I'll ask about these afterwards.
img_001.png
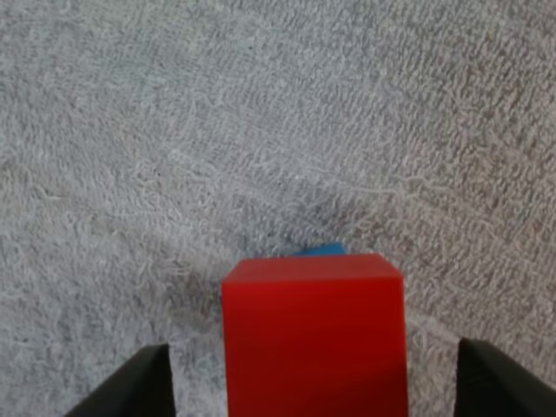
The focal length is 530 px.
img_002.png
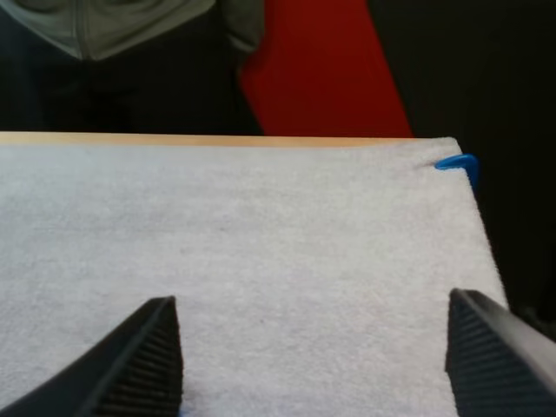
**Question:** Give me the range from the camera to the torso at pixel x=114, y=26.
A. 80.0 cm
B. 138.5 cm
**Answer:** A

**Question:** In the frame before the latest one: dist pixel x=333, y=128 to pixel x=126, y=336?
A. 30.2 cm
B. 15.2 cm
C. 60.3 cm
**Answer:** B

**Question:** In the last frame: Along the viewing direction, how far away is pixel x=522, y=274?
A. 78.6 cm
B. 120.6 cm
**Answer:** B

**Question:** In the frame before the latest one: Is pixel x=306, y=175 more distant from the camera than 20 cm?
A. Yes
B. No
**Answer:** A

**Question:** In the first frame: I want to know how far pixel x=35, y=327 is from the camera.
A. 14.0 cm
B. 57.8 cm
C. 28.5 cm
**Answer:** C

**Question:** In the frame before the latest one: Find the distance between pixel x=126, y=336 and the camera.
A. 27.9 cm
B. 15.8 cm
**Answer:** A

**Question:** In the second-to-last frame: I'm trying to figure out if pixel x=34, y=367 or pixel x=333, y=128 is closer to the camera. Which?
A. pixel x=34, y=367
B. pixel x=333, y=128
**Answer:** B

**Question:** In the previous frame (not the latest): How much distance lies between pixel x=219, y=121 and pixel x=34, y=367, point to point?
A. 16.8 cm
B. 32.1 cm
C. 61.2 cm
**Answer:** A

